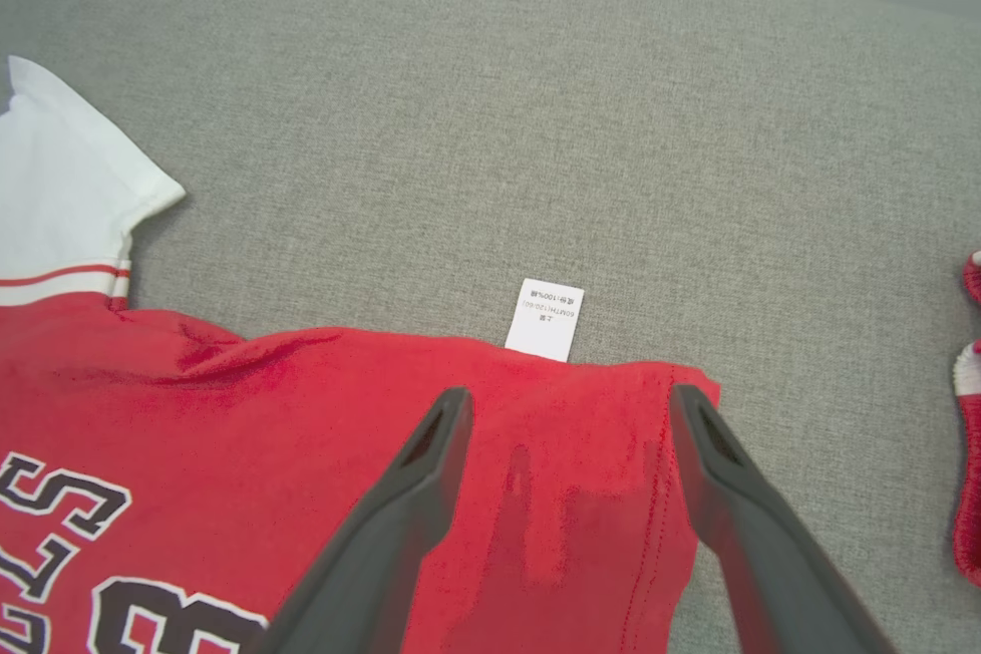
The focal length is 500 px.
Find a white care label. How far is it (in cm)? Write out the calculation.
Pixel: (548, 307)
Opposite edges: (536, 354), (553, 283)
Size in the image = sqrt((553 - 536)^2 + (354 - 283)^2) = 73 px
Physical size: about 3.1 cm
Distance from the camera = focal length * physical size / size in the image = 500 * 3.1 / 73 = 21.2 cm
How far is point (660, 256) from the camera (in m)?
0.213
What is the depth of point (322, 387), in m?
0.191
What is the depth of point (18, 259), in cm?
22.0
